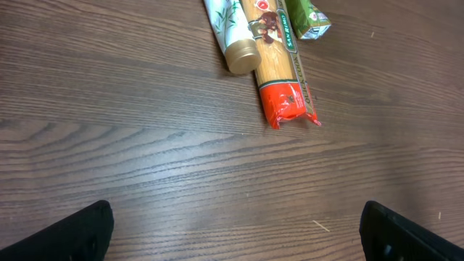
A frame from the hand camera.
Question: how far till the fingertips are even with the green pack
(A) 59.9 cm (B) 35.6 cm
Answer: (B)

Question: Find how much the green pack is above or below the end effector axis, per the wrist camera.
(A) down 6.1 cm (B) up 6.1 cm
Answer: (B)

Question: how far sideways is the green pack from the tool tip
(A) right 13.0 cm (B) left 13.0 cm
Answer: (A)

